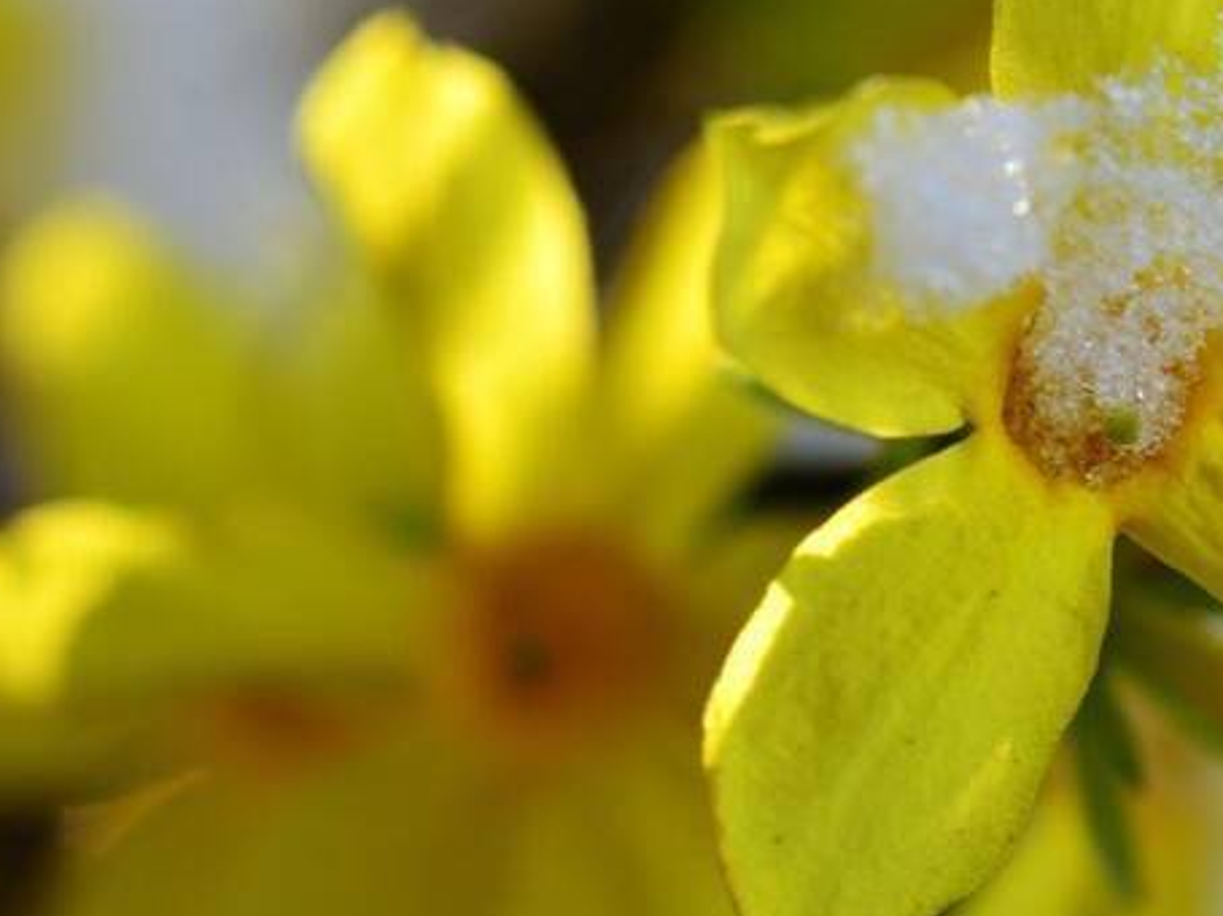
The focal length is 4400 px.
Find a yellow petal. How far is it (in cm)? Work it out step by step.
Pixel: (464, 254)
Edge pixels: (386, 17), (548, 513)
Size in the image = sqrt((548 - 386)^2 + (513 - 17)^2) = 522 px
Physical size: about 1.2 cm
Distance from the camera = focal length * physical size / size in the image = 4400 * 1.2 / 522 = 10.1 cm
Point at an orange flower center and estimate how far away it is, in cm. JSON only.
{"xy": [556, 634], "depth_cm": 10.2}
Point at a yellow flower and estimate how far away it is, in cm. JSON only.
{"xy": [1084, 397], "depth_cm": 8.2}
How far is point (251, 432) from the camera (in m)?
0.11
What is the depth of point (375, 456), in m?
0.11
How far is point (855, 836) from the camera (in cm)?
7.9
